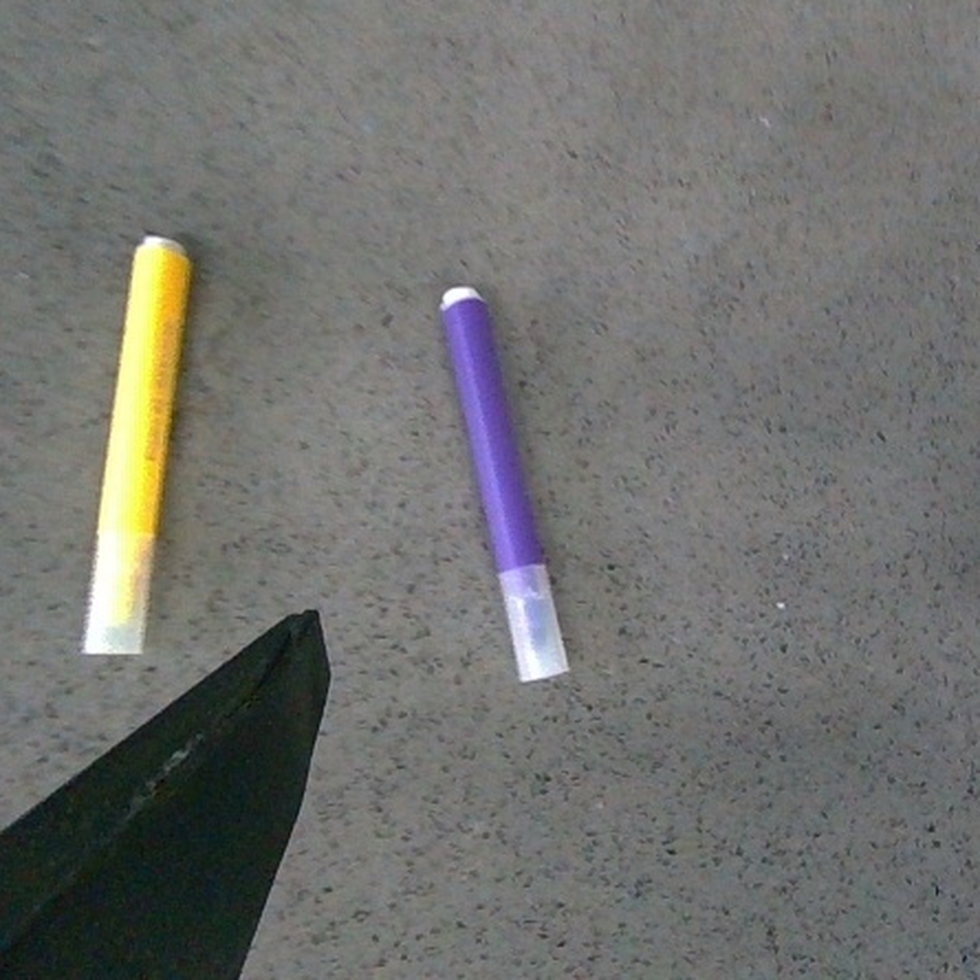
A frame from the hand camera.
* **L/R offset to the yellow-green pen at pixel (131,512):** Left by 6 inches
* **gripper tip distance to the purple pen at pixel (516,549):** 7 inches
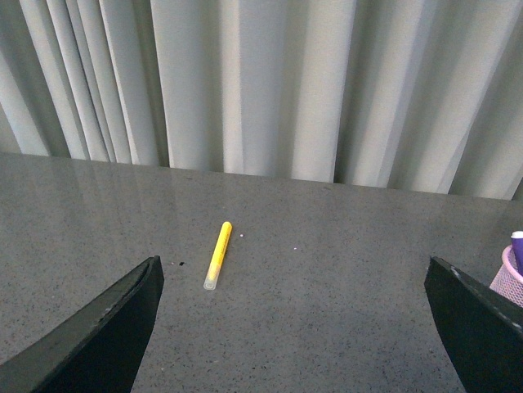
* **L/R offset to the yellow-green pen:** Left by 3 inches
